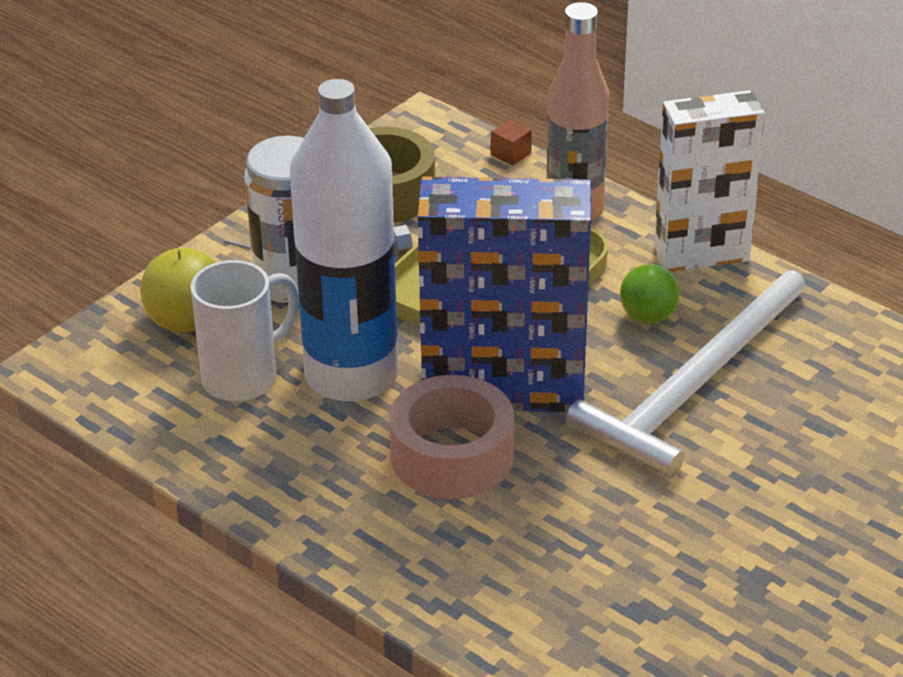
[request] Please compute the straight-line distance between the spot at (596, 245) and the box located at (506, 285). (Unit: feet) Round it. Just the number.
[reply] 1
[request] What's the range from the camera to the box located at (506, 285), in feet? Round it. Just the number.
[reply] 6
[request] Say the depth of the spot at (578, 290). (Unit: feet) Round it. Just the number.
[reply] 6
